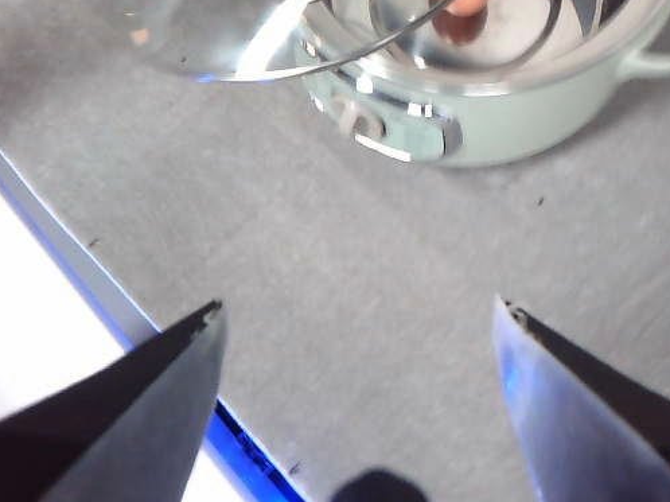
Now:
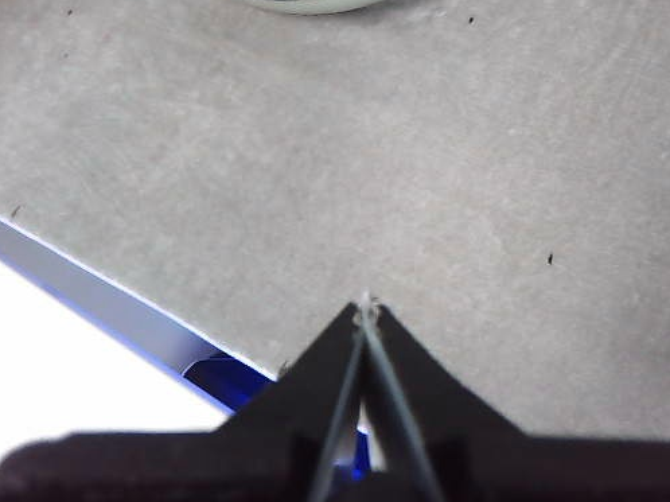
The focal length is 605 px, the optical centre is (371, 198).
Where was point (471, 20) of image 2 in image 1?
[541, 202]
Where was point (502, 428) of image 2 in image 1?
on the gripper
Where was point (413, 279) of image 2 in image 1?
[423, 427]
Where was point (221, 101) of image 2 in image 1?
[300, 200]
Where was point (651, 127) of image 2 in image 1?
[664, 362]
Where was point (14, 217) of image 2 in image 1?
[91, 247]
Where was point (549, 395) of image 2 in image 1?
out of view
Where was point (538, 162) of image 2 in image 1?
hidden
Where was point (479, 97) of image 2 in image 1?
[526, 279]
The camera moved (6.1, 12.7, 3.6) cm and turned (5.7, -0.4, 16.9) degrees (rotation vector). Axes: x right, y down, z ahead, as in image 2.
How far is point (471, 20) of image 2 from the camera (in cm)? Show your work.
Same point in image 1: (541, 202)
Lens distortion: small
Corrected for the turn = (541, 202) rotated by (-5.7, 0.4, -16.9) degrees = (548, 211)
Shift in y = 211 - 20 = 191 px
Pixels from centre = 211 - 198 = 13 px
Depth = (focal length × move down - pixels from centre × move ahead) / shift = (605 × 12.7 - 13 × 3.6) / 191 = (7683.5 - 46.8) / 191 = 7636.7 / 191 = 40.0 cm
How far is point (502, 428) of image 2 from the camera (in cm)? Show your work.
Same point in image 1: it moves with the camera, so can't triangulate
Depth by eye ≈ 8.3 cm
